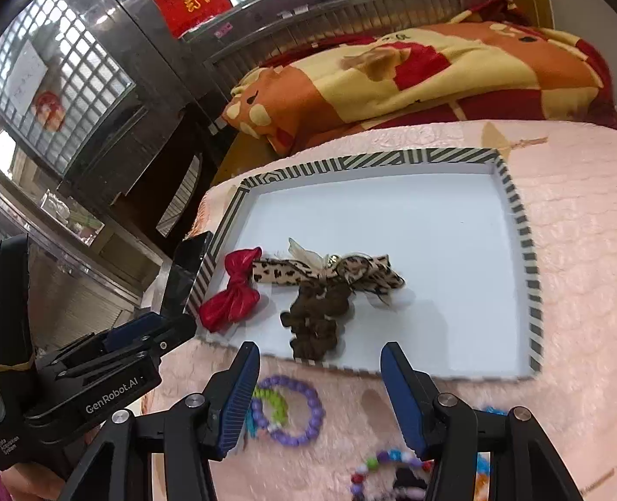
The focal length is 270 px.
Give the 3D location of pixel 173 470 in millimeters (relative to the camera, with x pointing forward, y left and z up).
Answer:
(42, 34, -52)

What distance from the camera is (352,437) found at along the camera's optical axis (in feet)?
0.539

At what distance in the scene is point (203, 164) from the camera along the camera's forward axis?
0.635 metres

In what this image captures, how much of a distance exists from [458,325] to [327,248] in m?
0.148

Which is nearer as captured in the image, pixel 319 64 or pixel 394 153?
pixel 394 153

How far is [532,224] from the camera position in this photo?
0.632ft

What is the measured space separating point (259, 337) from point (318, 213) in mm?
153

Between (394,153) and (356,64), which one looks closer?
(394,153)

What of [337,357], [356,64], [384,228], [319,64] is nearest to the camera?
[337,357]

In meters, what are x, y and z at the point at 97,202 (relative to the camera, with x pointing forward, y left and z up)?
(0.885, 0.916, 0.238)

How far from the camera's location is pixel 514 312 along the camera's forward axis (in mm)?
160

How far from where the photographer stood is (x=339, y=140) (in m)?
0.328

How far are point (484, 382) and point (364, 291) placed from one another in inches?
5.08

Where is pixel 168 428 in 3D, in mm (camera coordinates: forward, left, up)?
(57, 42, -50)

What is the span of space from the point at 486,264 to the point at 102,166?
1.108 meters

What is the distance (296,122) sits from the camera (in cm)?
33.2

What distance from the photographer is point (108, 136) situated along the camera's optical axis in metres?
0.630

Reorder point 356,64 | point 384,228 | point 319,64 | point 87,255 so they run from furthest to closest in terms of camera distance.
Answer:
point 87,255
point 319,64
point 356,64
point 384,228

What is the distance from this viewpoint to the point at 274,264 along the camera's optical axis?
0.806 feet

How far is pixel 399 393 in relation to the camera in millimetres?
84

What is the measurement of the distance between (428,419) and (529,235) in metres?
0.178

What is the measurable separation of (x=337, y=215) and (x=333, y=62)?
253 millimetres
